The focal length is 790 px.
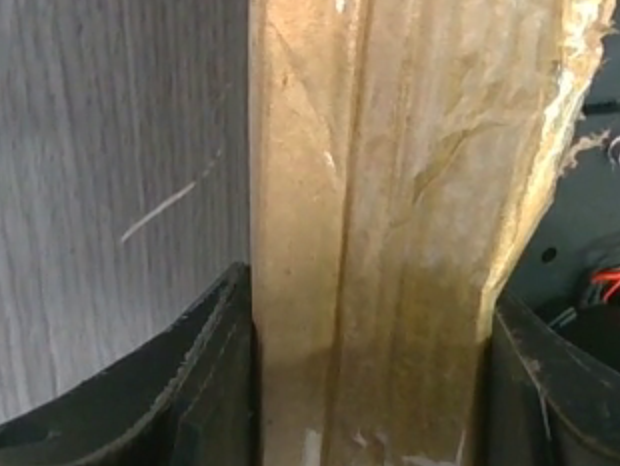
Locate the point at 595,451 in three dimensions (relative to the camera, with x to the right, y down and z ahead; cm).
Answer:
(2.2, 1.7, 6.1)

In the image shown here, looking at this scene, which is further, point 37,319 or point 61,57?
point 37,319

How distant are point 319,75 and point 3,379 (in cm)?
15.1

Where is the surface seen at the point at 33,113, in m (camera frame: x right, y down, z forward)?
(-0.063, -0.028, 0.185)

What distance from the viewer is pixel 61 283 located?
209 mm

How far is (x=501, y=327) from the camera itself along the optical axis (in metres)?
0.11

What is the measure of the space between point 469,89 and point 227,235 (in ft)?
0.42

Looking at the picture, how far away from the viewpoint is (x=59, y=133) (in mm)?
190

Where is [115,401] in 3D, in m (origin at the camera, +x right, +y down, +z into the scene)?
(-0.020, 0.017, 0.083)

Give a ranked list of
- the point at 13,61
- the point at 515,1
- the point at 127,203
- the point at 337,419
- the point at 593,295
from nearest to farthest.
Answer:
1. the point at 515,1
2. the point at 337,419
3. the point at 13,61
4. the point at 127,203
5. the point at 593,295

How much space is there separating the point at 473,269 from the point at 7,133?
0.405ft

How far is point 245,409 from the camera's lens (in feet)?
0.37

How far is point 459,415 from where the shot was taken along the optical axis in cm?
11.3

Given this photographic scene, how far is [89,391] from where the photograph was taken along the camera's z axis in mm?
87

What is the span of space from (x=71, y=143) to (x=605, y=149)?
16.3 centimetres

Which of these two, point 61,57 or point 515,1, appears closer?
point 515,1

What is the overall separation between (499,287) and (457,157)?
2.0 cm

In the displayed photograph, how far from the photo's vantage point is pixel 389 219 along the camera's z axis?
10.7cm

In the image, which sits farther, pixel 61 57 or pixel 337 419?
pixel 61 57

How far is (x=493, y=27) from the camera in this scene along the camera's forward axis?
0.10 metres

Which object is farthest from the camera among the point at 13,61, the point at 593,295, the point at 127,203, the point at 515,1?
the point at 593,295

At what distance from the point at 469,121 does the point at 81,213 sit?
4.99 inches

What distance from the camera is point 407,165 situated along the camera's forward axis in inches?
4.12
